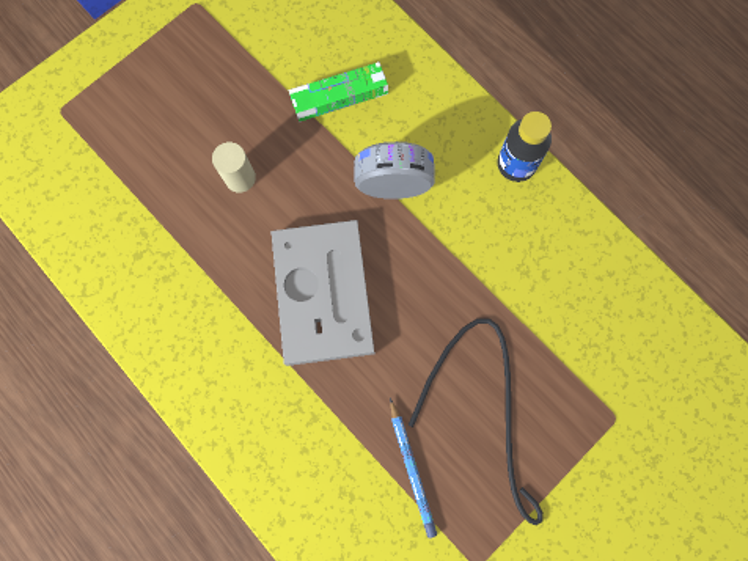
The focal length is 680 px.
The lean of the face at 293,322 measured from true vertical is 90 degrees.
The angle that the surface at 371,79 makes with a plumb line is 88 degrees.
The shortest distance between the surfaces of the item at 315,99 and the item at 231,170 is 77 mm.
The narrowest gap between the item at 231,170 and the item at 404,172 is 114 mm.
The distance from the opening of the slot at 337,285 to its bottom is 4 mm.
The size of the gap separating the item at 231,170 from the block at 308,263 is 63 mm.
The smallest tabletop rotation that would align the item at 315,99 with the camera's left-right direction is 19 degrees.
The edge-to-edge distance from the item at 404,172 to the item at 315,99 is 81 mm.
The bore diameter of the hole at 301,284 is 37 mm.
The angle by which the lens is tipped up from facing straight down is 12 degrees.
